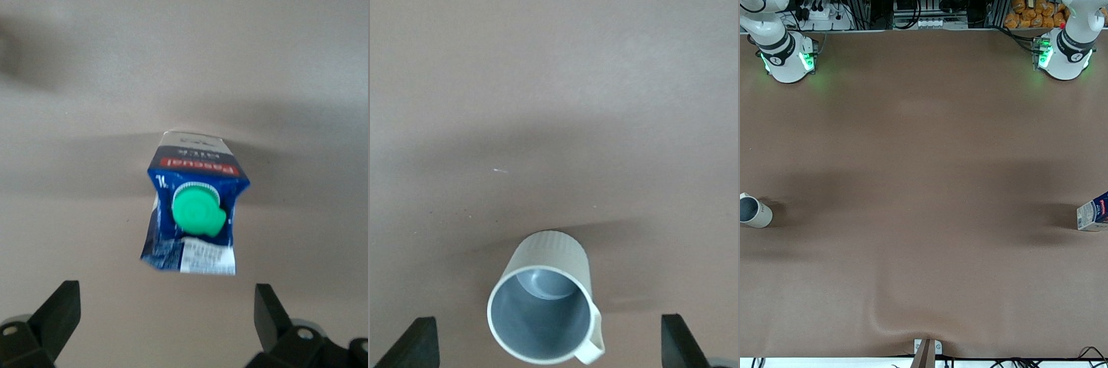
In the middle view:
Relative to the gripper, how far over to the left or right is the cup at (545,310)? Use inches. Just about 0.7 in left.
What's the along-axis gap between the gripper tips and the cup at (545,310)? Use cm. 19.8 cm.
